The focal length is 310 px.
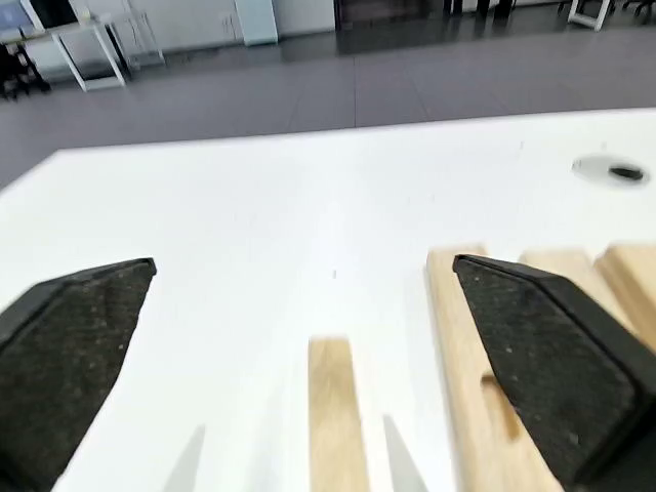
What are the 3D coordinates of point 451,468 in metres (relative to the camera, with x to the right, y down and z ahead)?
(0.053, 0.087, 0.128)

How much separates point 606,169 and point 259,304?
0.310 metres

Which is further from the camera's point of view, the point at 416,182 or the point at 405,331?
the point at 416,182

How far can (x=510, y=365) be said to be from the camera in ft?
0.242

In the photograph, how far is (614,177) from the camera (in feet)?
0.840

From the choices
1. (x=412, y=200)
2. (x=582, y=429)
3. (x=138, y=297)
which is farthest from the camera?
(x=412, y=200)

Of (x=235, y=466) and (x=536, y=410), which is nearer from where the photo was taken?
(x=536, y=410)

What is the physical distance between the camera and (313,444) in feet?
0.450

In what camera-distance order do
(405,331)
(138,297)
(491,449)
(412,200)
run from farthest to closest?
(412,200) → (405,331) → (491,449) → (138,297)

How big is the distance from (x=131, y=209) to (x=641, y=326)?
0.398 meters

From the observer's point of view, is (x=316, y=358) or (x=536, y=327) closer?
(x=536, y=327)

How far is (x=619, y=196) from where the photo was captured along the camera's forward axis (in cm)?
24.0

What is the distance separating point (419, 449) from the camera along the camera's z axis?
0.135m

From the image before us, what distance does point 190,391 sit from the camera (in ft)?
0.558

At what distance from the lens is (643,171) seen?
25.8 cm

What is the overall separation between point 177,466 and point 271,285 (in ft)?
0.367

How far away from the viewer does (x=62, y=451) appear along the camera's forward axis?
0.063 meters

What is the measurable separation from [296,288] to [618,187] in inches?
10.57

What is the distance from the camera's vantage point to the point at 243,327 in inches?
7.72

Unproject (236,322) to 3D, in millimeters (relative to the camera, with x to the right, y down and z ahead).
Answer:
(-56, 41, 199)

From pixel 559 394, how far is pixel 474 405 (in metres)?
0.094

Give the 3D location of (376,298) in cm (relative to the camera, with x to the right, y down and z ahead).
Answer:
(3.4, 2.6, 19.8)

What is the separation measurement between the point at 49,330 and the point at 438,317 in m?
0.168
